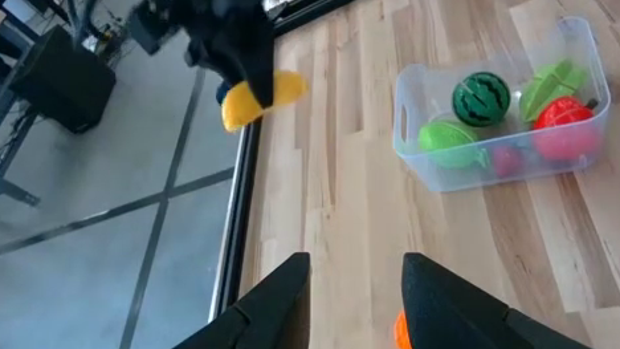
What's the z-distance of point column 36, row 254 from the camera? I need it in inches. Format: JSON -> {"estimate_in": 107.1}
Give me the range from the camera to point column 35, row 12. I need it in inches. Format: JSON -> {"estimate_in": 144.2}
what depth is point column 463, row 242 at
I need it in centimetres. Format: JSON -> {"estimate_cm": 43.8}
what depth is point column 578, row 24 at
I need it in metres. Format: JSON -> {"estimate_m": 0.449}
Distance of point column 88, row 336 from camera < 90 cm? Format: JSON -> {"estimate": false}
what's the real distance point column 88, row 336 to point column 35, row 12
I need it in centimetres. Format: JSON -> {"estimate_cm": 292.3}
